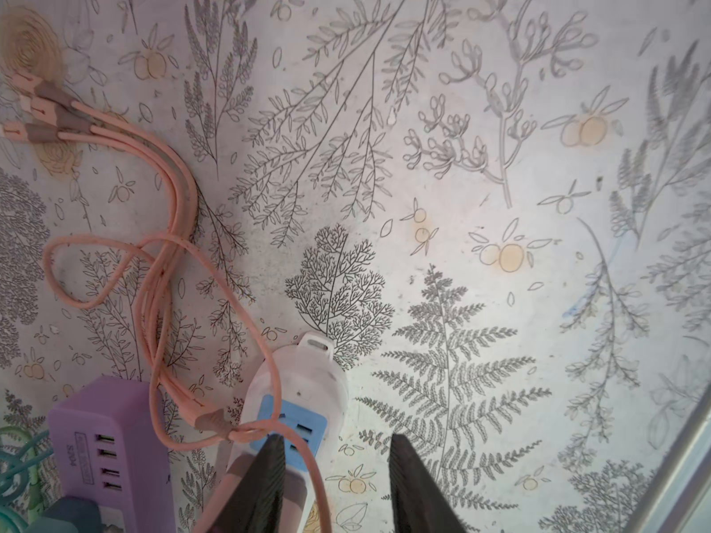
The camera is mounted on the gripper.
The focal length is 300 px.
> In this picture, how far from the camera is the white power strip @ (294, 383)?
14.2 centimeters.
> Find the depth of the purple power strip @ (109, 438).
15.9 centimeters or so.
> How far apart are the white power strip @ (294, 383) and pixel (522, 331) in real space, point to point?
Best guess: 11.8 centimeters.
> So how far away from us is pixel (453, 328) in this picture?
About 15.8 centimeters.
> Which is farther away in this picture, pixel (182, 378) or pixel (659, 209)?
Pixel (182, 378), it's more distant.
